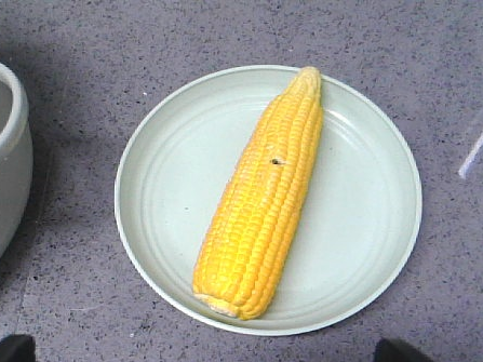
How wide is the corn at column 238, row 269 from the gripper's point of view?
Probably around 4.6 cm.

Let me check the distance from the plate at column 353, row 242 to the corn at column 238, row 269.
They're about 9.1 cm apart.

